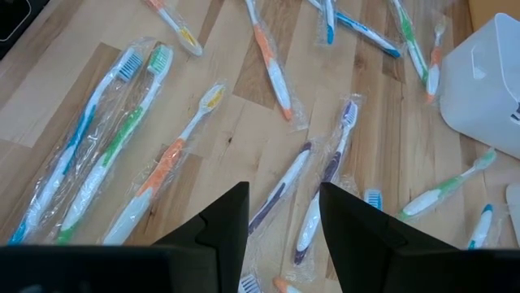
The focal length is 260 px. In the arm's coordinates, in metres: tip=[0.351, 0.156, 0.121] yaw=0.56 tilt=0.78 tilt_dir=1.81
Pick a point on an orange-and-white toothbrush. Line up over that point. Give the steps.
Orange-and-white toothbrush: pixel (131, 216)
Going straight down, the gripper lands at: (226, 222)
Gap right in the image ≈ -0.075 m
Gap up in the image ≈ 0.001 m
Image right, in the arm's axes = (cos(yaw), sin(yaw)) = (cos(0.56), sin(0.56)) = (0.847, 0.531)
Image up, in the arm's axes = (-sin(yaw), cos(yaw)) = (-0.531, 0.847)
Move = gap right × image right + gap up × image up = -0.075 × (0.847, 0.531) + 0.001 × (-0.531, 0.847) = (-0.064, -0.039) m
Target = tip + move = (0.351, 0.156) + (-0.064, -0.039) = (0.287, 0.117) m
Length of the move = √((-0.064)² + (-0.039)²) = 0.075 m
Already lined up (within 0.02 m)? 0.075 ≥ 0.02, so no
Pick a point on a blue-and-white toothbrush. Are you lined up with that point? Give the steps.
Blue-and-white toothbrush: pixel (127, 66)
Going straight down, the gripper lands at: (226, 222)
Gap right in the image ≈ -0.101 m
Gap up in the image ≈ 0.131 m
Image right, in the arm's axes = (cos(yaw), sin(yaw)) = (cos(0.56), sin(0.56)) = (0.847, 0.531)
Image up, in the arm's axes = (-sin(yaw), cos(yaw)) = (-0.531, 0.847)
Move = gap right × image right + gap up × image up = -0.101 × (0.847, 0.531) + 0.131 × (-0.531, 0.847) = (-0.155, 0.057) m
Target = tip + move = (0.351, 0.156) + (-0.155, 0.057) = (0.196, 0.213) m
Length of the move = √((-0.155)² + 0.057²) = 0.165 m
Lined up (within 0.02 m)? 0.165 ≥ 0.02, so no
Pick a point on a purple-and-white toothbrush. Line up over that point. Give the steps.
Purple-and-white toothbrush: pixel (349, 118)
Going straight down, the gripper lands at: (226, 222)
Gap right in the image ≈ 0.131 m
Gap up in the image ≈ 0.115 m
Image right, in the arm's axes = (cos(yaw), sin(yaw)) = (cos(0.56), sin(0.56)) = (0.847, 0.531)
Image up, in the arm's axes = (-sin(yaw), cos(yaw)) = (-0.531, 0.847)
Move = gap right × image right + gap up × image up = 0.131 × (0.847, 0.531) + 0.115 × (-0.531, 0.847) = (0.050, 0.167) m
Target = tip + move = (0.351, 0.156) + (0.050, 0.167) = (0.401, 0.323) m
Length of the move = √(0.050² + 0.167²) = 0.174 m
Already lined up (within 0.02 m)? 0.174 ≥ 0.02, so no
